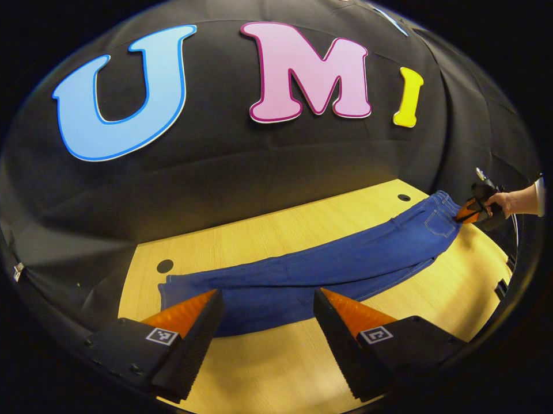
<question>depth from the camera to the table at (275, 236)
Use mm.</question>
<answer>about 498 mm</answer>
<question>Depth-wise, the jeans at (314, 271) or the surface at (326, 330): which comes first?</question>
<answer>the surface at (326, 330)</answer>
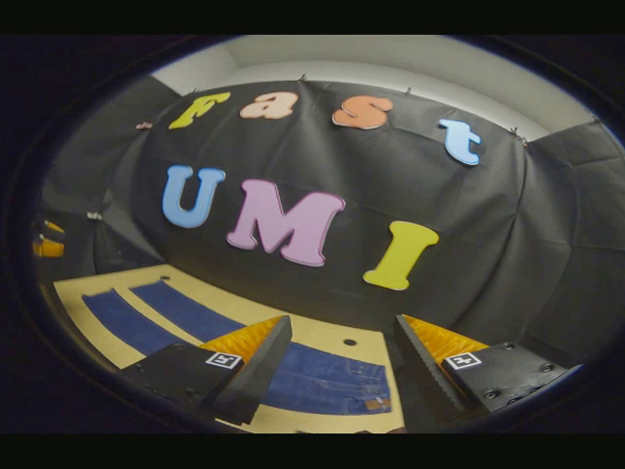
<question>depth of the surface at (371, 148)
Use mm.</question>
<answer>about 624 mm</answer>
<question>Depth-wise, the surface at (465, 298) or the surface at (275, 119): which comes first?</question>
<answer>the surface at (465, 298)</answer>
